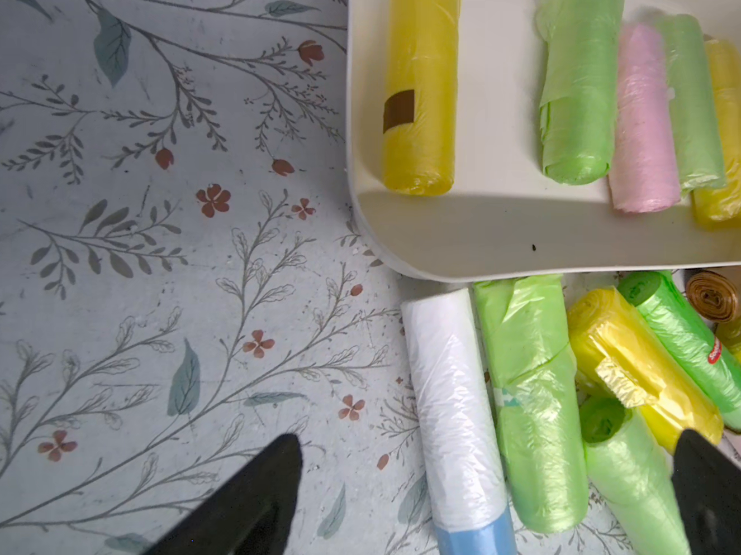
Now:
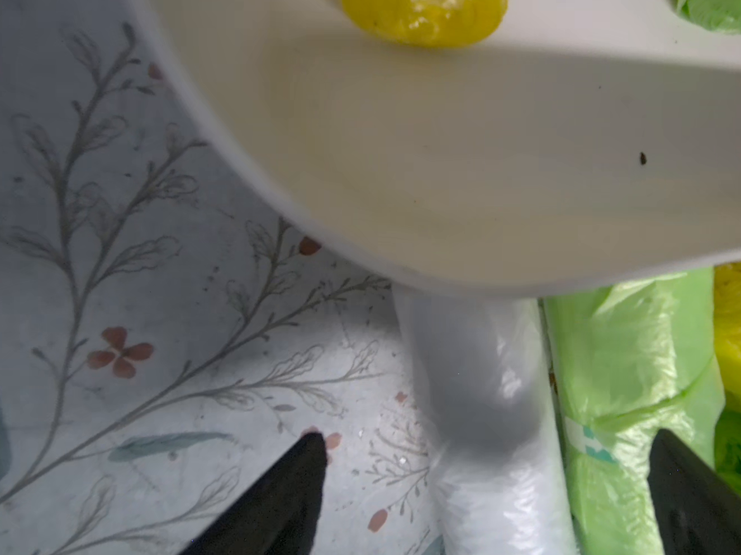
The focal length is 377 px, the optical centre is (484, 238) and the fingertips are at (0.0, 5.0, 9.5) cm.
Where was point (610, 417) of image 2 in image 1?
[514, 378]
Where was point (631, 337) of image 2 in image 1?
[521, 332]
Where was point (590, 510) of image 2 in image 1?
[508, 441]
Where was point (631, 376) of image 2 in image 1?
[522, 353]
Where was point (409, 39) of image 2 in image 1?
[410, 193]
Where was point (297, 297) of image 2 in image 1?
[347, 318]
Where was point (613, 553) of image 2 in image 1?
[521, 465]
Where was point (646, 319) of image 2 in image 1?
[527, 321]
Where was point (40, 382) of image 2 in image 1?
[219, 357]
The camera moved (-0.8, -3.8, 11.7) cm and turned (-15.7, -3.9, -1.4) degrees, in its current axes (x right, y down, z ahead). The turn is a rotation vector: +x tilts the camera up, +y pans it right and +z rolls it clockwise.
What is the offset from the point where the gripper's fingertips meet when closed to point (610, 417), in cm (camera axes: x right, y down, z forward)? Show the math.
In image 1: (514, 378)
Lens distortion: small
Without the rotation = (514, 378) rotated by (15.7, 3.9, 1.4) degrees = (536, 270)
Shift in y = 270 - 417 = -147 px
Pixels from centre = 270 - 238 = 32 px
Depth = (focal length × move down - pixels from centre × move ahead) / shift = (377 × (-3.8) - 32 × 11.7) / (-147) = (-1432.6 - 374.4) / (-147) = -1807 / (-147) = 12.3 cm
Right of the camera ≈ 4.1 cm
Down from the camera ≈ 5.4 cm
Offset = (right, down, depth) - fingertips = (4.1, 5.4, 12.3) - (0.0, 5.0, 9.5) = (4.1, 0.4, 2.8) cm
Would closing now pinch that exact spot? no
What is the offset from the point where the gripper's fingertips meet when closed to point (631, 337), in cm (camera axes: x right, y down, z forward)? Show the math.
In image 1: (521, 332)
Lens distortion: small
Without the rotation = (521, 332) rotated by (15.7, 3.9, 1.4) degrees = (545, 228)
Shift in y = 228 - 337 = -109 px
Pixels from centre = 228 - 238 = -10 px
Depth = (focal length × move down - pixels from centre × move ahead) / shift = (377 × (-3.8) - (-10) × 11.7) / (-109) = (-1432.6 - (-117)) / (-109) = -1315.6 / (-109) = 12.1 cm
Right of the camera ≈ 4.7 cm
Down from the camera ≈ 3.0 cm
Offset = (right, down, depth) - fingertips = (4.7, 3.0, 12.1) - (0.0, 5.0, 9.5) = (4.7, -2.0, 2.6) cm
Would closing now pinch that exact spot? no
